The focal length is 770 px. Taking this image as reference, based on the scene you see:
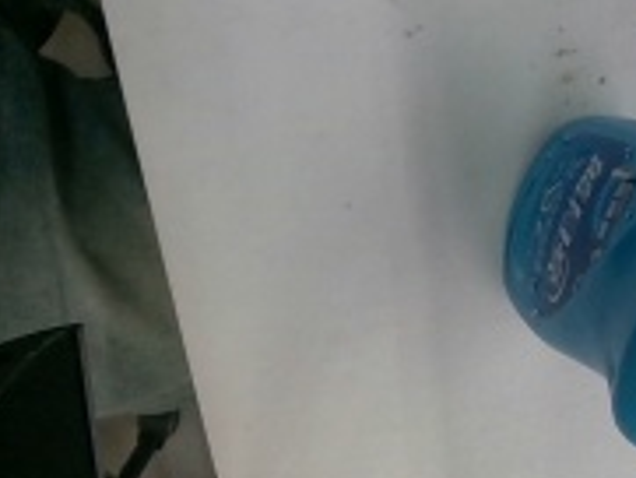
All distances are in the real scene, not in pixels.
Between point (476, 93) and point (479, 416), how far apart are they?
0.148m

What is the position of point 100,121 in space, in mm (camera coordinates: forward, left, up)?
(428, 117, 63)

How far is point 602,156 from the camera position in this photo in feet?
0.823

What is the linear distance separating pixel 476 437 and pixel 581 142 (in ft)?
0.499

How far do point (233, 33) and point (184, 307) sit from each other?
12.0 cm

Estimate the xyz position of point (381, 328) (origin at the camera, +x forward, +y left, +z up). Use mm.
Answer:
(346, -29, -41)

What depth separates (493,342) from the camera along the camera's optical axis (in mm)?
346

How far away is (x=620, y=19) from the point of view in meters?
0.319

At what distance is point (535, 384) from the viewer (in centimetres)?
34.9

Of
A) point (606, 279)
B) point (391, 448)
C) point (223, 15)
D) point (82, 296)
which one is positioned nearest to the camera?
point (606, 279)

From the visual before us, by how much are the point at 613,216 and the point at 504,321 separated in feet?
0.442

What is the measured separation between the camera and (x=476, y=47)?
1.059 feet

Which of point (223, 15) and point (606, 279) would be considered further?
point (223, 15)

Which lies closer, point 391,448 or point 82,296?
point 391,448

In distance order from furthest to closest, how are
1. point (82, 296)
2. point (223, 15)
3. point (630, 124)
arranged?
point (82, 296) → point (223, 15) → point (630, 124)

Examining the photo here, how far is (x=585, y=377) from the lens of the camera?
0.347m

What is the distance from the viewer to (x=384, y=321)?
0.346 metres

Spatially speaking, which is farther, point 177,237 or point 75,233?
point 75,233

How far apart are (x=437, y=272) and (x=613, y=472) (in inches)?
5.27

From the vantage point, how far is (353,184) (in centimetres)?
33.5

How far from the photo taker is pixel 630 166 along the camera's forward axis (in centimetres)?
22.6

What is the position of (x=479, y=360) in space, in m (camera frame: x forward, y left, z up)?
(0.347, -0.075, -0.056)

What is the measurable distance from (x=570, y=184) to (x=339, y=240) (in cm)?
11.2
